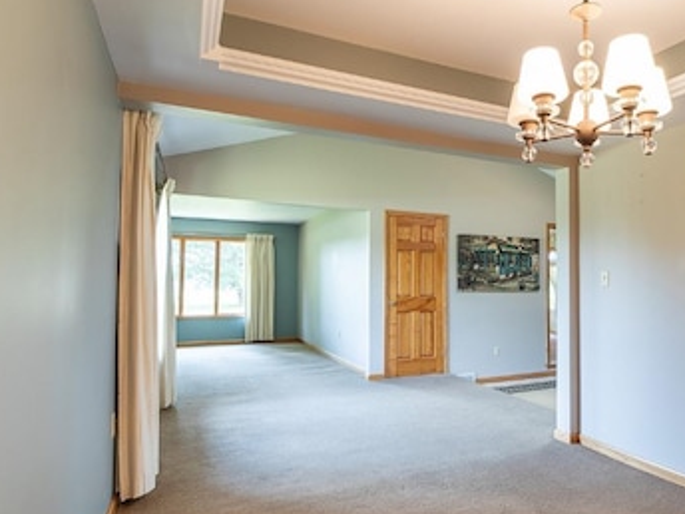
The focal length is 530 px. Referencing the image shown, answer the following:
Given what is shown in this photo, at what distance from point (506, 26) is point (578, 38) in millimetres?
435

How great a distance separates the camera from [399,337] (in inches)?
274

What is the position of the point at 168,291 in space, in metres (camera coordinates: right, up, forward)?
(-1.57, -0.33, 5.49)

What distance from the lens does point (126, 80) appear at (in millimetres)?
3044

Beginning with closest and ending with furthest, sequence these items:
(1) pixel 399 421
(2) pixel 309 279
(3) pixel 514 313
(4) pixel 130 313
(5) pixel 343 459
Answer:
(4) pixel 130 313 → (5) pixel 343 459 → (1) pixel 399 421 → (3) pixel 514 313 → (2) pixel 309 279

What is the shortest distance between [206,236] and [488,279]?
5796 millimetres

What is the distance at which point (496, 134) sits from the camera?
3.47 meters

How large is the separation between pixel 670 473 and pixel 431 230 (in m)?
4.63

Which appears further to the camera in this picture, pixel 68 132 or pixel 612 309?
pixel 612 309

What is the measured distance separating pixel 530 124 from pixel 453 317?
546cm

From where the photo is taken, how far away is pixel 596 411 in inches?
145

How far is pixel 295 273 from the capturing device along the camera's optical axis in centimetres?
1116

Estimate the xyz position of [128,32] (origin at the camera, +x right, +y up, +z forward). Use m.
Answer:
(-0.86, 0.94, 2.47)

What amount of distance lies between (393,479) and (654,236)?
232 centimetres

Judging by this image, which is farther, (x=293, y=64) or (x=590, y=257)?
(x=590, y=257)

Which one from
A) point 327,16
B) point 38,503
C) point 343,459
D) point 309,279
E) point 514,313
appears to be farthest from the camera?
point 309,279

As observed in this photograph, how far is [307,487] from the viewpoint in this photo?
3.34 meters

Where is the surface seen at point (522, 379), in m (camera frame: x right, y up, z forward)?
(2.58, -1.75, 7.22)

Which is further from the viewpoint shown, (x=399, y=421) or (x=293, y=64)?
(x=399, y=421)

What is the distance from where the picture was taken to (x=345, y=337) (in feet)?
25.9

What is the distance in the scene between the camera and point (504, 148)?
3702 mm

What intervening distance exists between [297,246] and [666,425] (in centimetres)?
874

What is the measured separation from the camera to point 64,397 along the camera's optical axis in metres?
1.98
